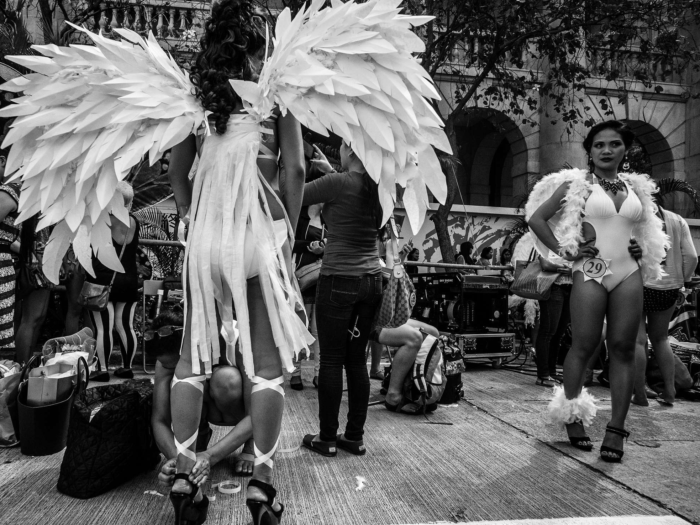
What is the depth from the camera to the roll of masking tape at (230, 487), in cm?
252.9
